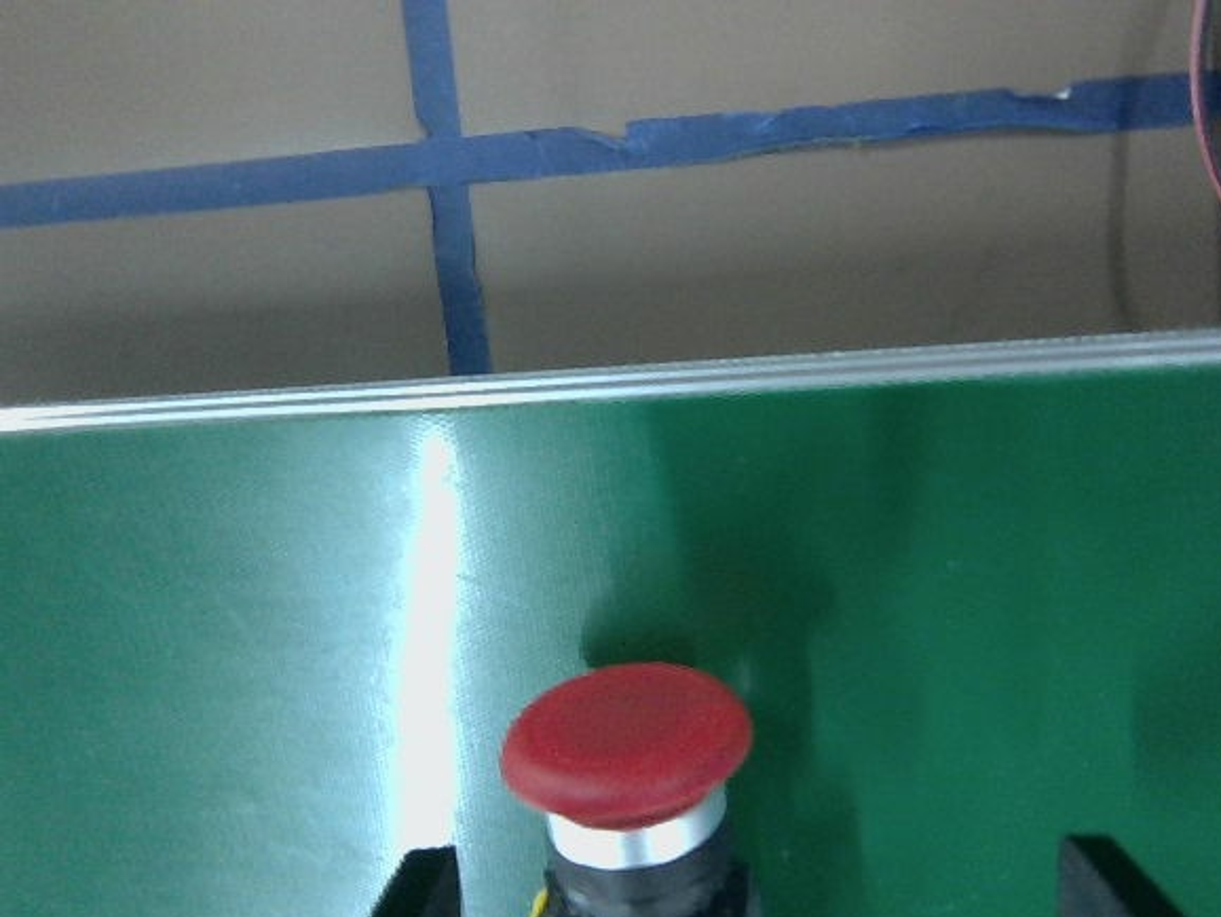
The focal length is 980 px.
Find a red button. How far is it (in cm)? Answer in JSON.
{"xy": [626, 744], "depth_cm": 14.7}
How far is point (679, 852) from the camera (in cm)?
15.0
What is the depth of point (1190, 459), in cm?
14.4
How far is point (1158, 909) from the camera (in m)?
0.121
